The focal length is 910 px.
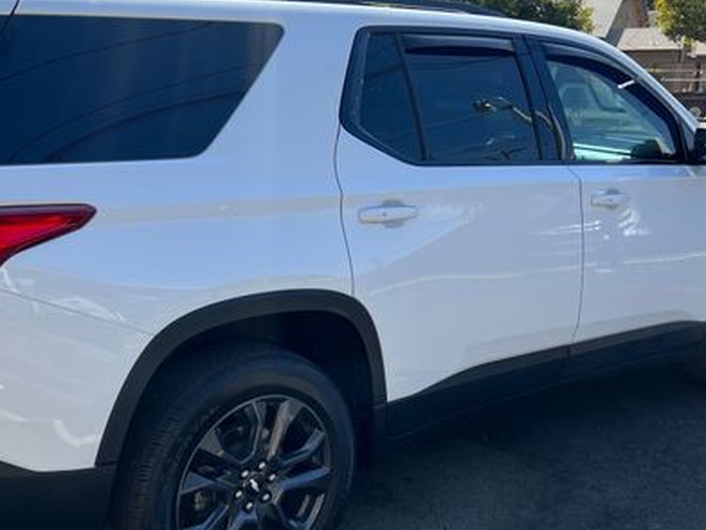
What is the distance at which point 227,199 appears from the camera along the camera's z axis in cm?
257

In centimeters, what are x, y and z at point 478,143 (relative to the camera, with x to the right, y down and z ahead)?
(46, -45, 342)

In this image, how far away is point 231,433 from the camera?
9.14ft

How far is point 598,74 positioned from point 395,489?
6.49 feet

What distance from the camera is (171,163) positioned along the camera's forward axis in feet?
8.24

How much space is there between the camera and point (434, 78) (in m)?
3.34

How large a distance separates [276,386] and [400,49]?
1.28 meters

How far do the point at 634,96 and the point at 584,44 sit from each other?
0.41 meters

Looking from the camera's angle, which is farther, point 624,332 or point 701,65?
point 701,65

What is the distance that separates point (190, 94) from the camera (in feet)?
8.61

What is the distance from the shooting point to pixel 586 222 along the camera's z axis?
3.71 m

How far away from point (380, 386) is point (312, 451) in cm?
33

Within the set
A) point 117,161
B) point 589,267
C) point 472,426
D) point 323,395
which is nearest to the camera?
point 117,161

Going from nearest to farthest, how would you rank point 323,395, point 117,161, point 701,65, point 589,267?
1. point 117,161
2. point 323,395
3. point 589,267
4. point 701,65

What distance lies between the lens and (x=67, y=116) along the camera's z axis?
239 cm

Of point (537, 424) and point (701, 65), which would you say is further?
point (701, 65)

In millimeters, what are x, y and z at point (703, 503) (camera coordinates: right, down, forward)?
(1384, 948, 3728)

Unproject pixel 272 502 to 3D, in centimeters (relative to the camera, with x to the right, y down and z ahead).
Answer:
(-26, 76, 291)

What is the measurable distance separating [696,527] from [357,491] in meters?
1.29

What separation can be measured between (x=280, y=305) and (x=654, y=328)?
2.19 metres

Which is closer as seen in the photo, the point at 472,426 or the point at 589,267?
the point at 589,267

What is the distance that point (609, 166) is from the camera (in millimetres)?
3873

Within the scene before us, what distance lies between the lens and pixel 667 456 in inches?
165
